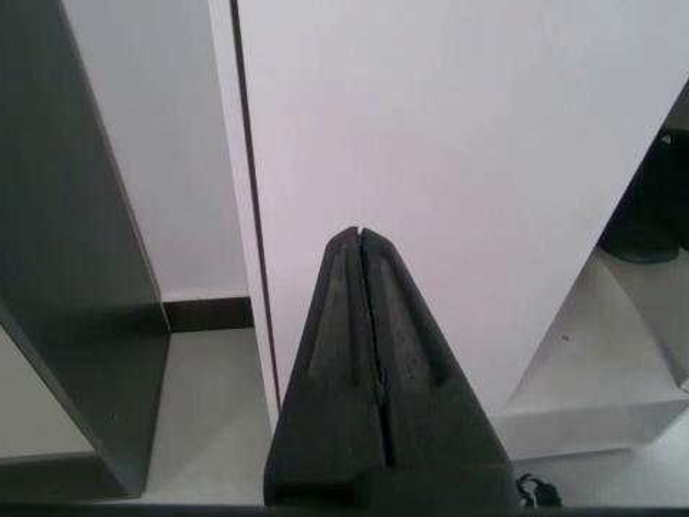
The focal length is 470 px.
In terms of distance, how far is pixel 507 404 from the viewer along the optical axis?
49.1 cm

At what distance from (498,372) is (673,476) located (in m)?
0.34

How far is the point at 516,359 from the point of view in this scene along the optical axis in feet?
1.35

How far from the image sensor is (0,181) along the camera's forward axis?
292 millimetres

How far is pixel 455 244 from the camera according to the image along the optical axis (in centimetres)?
30.4

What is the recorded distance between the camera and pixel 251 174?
245 mm

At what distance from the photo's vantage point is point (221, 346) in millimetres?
666

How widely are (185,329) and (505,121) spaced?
0.56 m

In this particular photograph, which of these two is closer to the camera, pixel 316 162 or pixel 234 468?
pixel 316 162

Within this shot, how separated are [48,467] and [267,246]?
357 millimetres

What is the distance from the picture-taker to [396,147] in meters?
0.25

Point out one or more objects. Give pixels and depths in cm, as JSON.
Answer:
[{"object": "closed white door", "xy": [439, 129], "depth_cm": 24.5}]

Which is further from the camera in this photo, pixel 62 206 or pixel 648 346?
pixel 648 346

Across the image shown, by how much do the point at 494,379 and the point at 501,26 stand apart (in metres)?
0.31

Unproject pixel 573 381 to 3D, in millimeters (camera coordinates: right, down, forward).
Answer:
(246, 132, 515)

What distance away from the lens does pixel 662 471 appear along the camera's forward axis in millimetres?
583

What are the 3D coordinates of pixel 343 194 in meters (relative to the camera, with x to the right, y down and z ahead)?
(-0.001, -0.035, 0.263)

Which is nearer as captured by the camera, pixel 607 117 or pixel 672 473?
pixel 607 117
